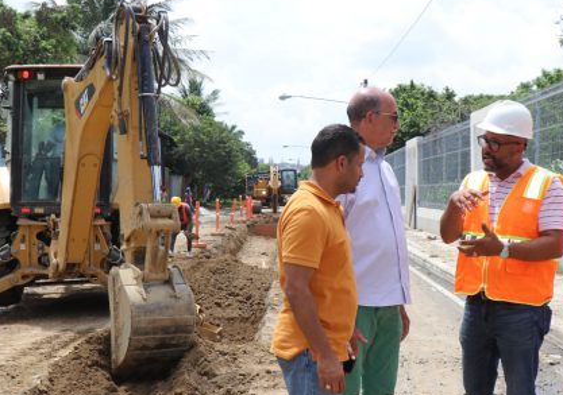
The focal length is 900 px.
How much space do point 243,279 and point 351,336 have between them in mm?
10857

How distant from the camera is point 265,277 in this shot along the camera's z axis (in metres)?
15.3

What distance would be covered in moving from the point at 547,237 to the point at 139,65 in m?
4.33

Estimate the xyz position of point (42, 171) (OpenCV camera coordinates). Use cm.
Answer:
(-285, -31, 1063)

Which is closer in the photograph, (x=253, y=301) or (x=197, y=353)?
(x=197, y=353)

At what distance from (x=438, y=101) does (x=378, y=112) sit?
50676 millimetres

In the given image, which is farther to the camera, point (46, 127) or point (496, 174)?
point (46, 127)

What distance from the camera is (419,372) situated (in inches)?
302

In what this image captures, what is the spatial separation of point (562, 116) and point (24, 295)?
31.1ft

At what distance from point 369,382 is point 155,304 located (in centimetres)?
285

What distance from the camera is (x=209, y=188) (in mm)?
54087

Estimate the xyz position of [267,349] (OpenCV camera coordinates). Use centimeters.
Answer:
(-13, 142, 826)

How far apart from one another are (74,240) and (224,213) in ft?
123

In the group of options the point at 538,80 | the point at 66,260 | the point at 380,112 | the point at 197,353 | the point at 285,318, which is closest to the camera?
the point at 285,318

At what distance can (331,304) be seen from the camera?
11.4 ft

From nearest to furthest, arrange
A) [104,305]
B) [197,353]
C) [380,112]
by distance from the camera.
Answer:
1. [380,112]
2. [197,353]
3. [104,305]

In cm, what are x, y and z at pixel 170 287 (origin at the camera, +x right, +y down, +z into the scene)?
(-89, 72, 712)

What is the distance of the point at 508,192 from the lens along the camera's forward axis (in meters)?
4.53

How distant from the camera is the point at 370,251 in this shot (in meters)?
4.34

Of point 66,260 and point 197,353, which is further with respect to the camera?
point 66,260

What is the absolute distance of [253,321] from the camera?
10570mm

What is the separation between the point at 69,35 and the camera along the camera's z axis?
32118 millimetres

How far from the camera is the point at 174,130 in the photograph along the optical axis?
4976 centimetres
